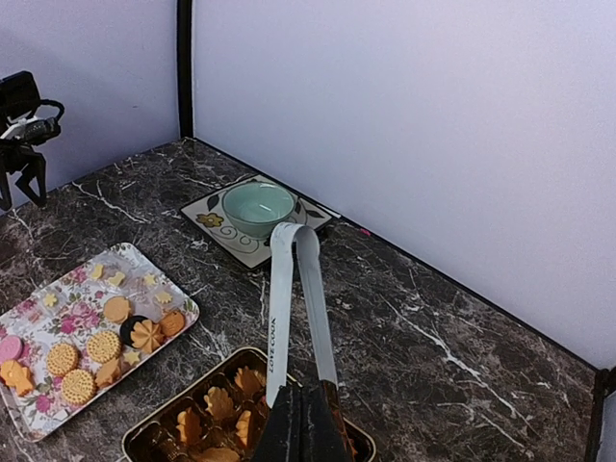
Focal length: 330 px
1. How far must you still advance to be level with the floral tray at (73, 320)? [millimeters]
I'd say 226 mm.
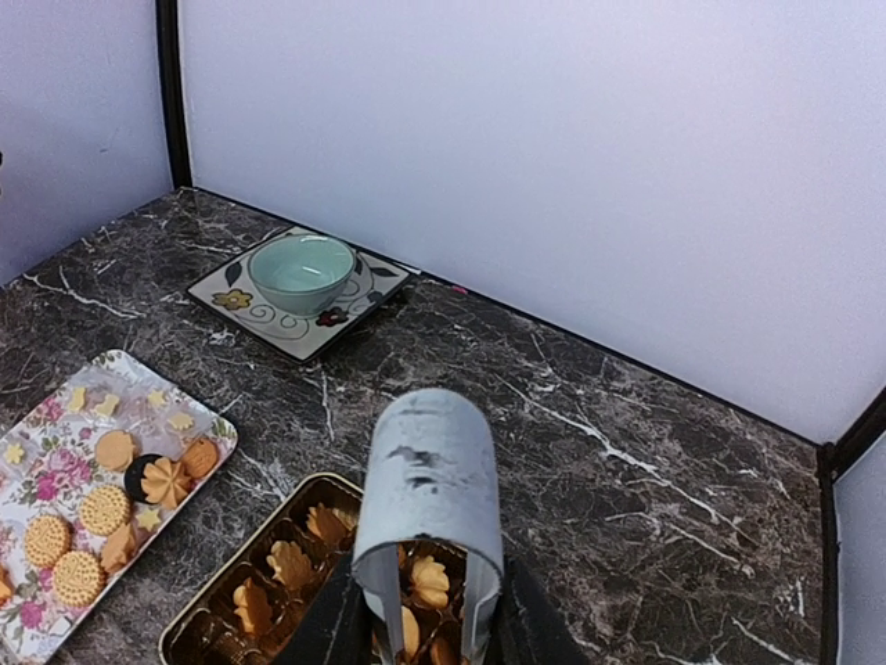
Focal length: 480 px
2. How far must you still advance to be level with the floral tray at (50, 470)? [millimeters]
I'd say 179 mm.
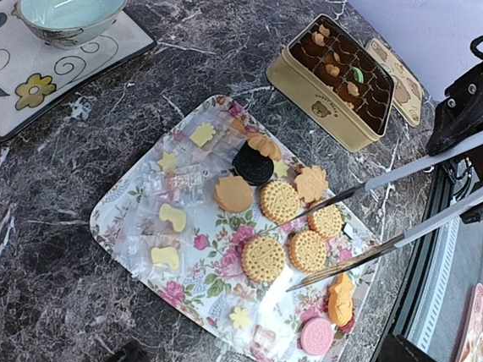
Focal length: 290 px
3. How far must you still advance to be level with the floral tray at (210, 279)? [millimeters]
I'd say 151 mm.
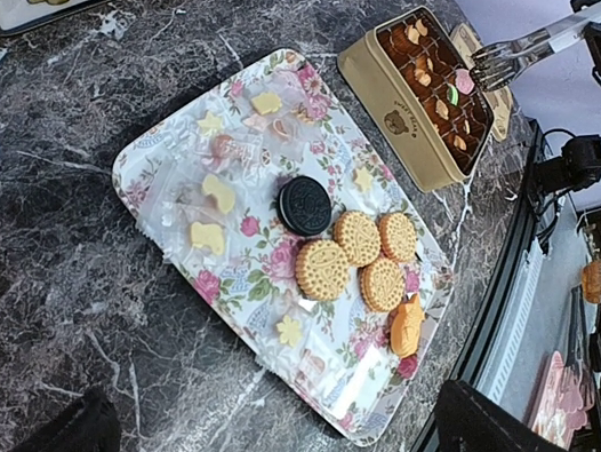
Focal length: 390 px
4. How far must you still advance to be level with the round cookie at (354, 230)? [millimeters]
I'd say 223 mm.
